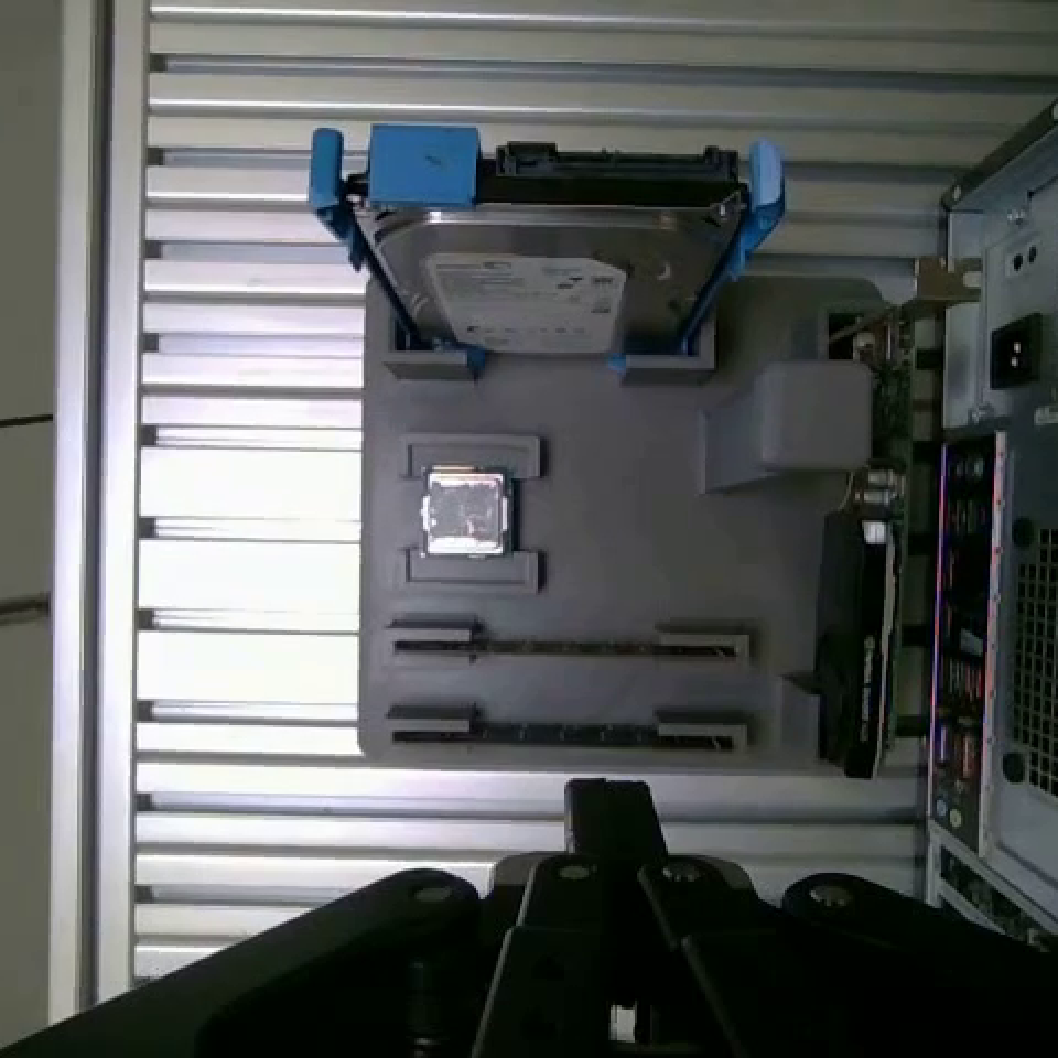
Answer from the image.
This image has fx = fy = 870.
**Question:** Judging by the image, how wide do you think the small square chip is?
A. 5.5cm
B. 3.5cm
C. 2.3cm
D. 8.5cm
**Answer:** B

